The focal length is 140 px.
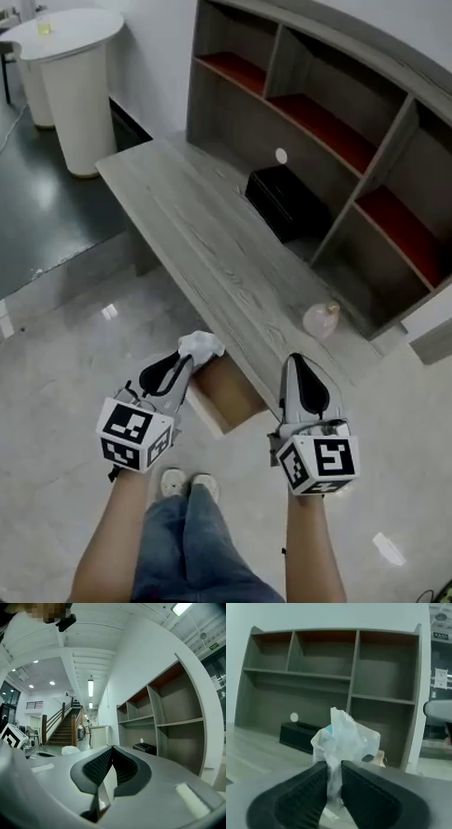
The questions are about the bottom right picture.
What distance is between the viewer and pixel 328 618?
0.653m

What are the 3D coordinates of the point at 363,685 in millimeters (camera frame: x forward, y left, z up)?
(645, -115, 143)

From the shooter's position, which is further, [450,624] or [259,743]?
[450,624]

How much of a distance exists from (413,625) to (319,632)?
0.470 m

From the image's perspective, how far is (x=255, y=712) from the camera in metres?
0.764

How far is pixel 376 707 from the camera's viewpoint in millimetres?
641

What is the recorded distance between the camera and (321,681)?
0.674 metres

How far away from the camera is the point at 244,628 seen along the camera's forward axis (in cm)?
77.6

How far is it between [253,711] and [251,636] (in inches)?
17.38

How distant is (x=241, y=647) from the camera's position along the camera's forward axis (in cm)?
78.8

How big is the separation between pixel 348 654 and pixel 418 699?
385mm

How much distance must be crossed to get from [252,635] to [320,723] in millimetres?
625

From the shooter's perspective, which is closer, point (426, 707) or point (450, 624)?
point (426, 707)

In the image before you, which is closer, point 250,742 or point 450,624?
point 250,742

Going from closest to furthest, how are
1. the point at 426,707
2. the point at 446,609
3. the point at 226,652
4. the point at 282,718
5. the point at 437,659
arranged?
the point at 426,707, the point at 282,718, the point at 226,652, the point at 446,609, the point at 437,659

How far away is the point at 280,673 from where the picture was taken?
1.936 ft

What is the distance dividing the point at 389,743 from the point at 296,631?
682 mm

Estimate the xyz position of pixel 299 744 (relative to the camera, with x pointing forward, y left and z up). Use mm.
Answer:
(593, 167, -127)

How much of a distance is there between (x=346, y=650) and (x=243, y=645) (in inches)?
29.61

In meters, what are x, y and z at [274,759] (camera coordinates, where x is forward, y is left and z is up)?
(0.465, 0.224, -0.160)

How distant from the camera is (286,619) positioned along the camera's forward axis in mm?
703

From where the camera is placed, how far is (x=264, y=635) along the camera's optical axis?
2.064ft

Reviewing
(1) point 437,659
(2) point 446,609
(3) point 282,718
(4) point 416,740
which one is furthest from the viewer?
(1) point 437,659
